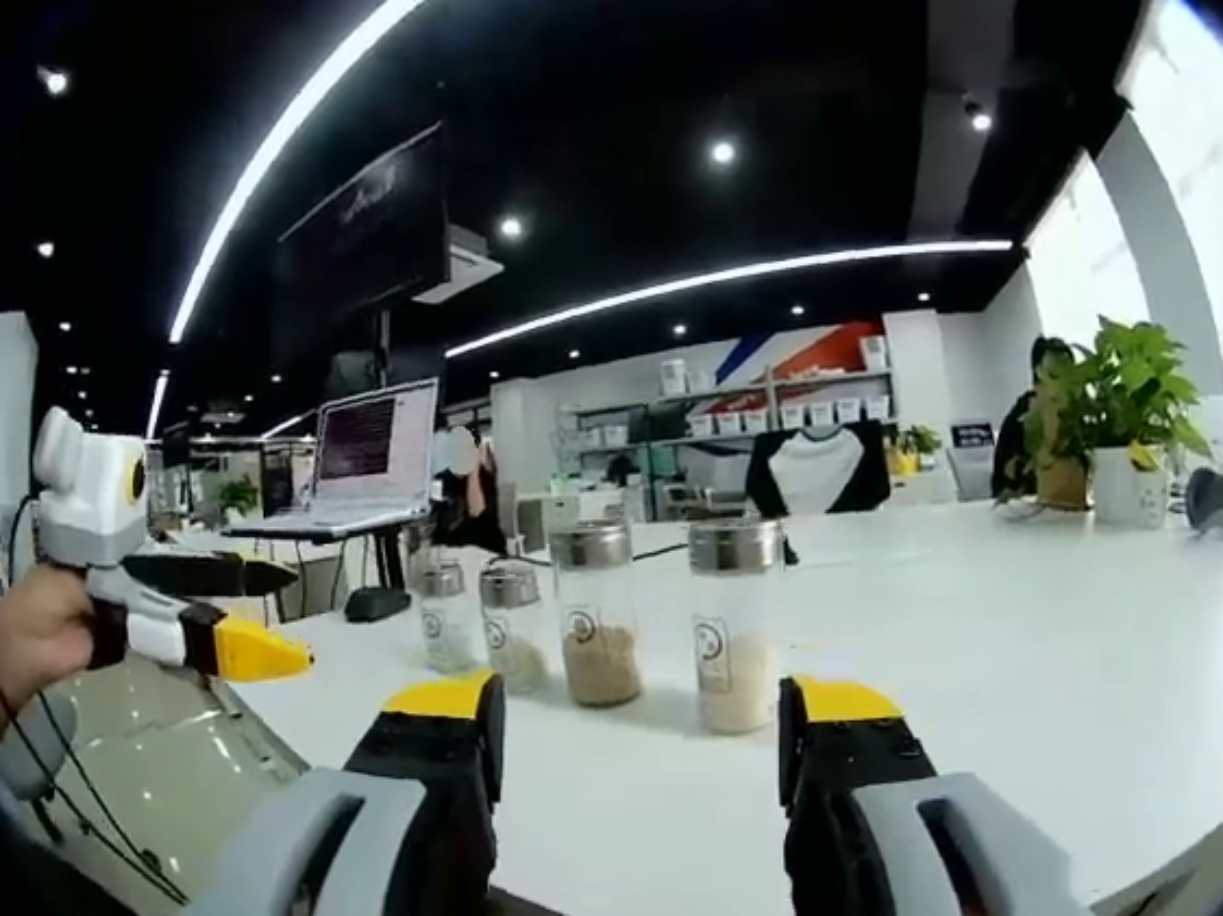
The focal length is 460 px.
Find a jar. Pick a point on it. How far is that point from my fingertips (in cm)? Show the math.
Where the fingertips would meet: at (678, 661), depth ~ 12.8 cm
Jar: at (590, 551), depth ~ 28.5 cm
Ahead = object depth - fingertip depth = 28.5 - 12.8 = 15.7 cm
Right of the fingertips ~ -4.2 cm
Down from the fingertips ~ -0.7 cm
Straight-line distance = sqrt(ahead**2 + right**2 + down**2) = sqrt(15.7**2 + (-4.2)**2 + (-0.7)**2) = 16.3 cm
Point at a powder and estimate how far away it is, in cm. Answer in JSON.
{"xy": [599, 660], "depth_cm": 28.2}
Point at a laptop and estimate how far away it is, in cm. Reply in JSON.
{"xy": [373, 468], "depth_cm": 80.5}
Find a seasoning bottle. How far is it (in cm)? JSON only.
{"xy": [508, 584], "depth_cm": 31.6}
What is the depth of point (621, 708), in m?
0.282
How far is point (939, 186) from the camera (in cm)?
246.4
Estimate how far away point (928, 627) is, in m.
0.331
